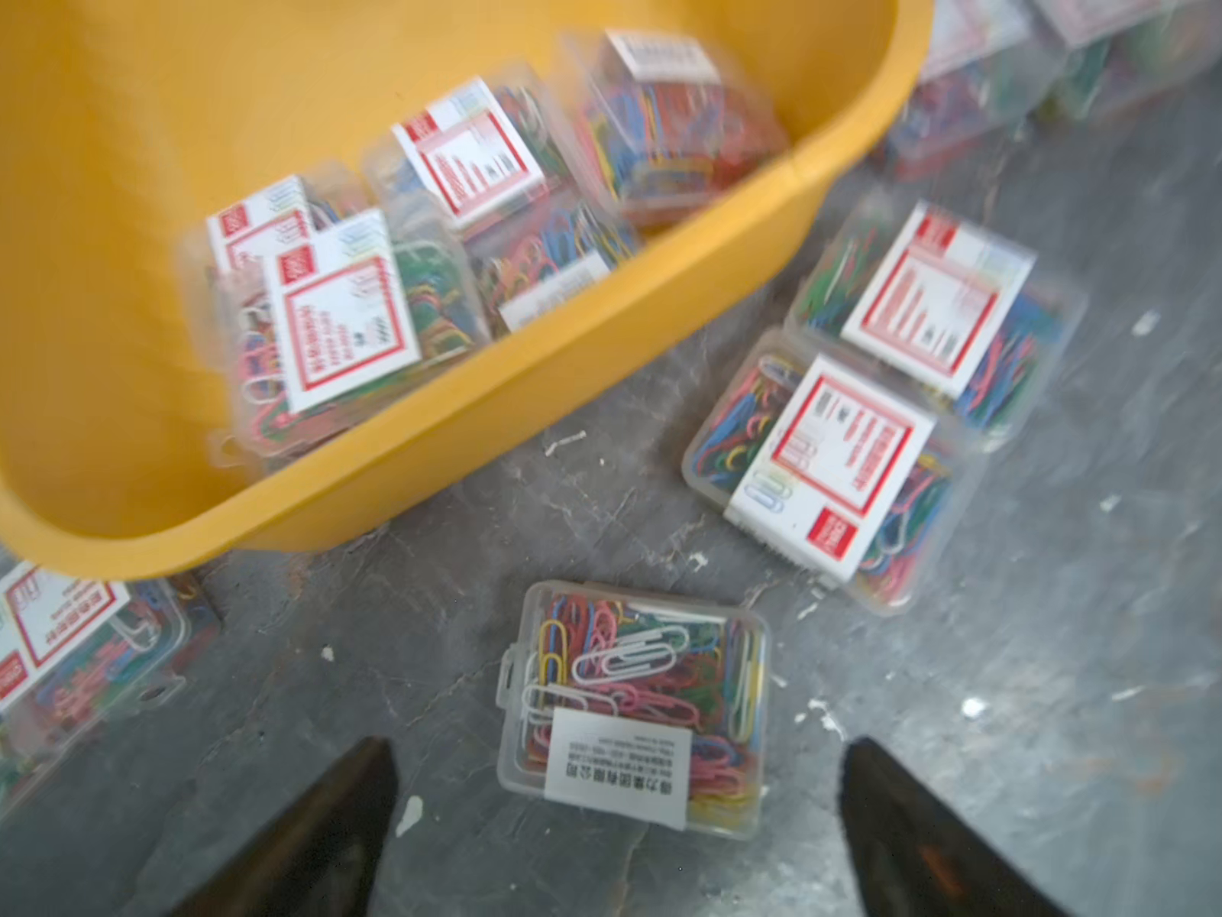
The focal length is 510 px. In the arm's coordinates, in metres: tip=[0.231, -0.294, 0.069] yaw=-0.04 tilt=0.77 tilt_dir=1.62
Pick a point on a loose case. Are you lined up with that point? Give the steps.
Loose case: pixel (635, 699)
Where the gripper would land, going straight down: (632, 720)
Error right in the picture ≈ 0.001 m
Error up in the picture ≈ 0.004 m
Picture right, in the arm's axes = (cos(yaw), sin(yaw)) = (cos(-0.04), sin(-0.04)) = (0.999, -0.040)
Picture up, in the arm's axes = (-sin(yaw), cos(yaw)) = (0.040, 0.999)
Move = error right × picture right + error up × picture up = 0.001 × (0.999, -0.040) + 0.004 × (0.040, 0.999) = (0.001, 0.004) m
Goal = tip + move = (0.231, -0.294) + (0.001, 0.004) = (0.232, -0.290) m
Length of the move = √(0.001² + 0.004²) = 0.004 m
Lined up (within 0.02 m)? 0.004 < 0.02, so yes
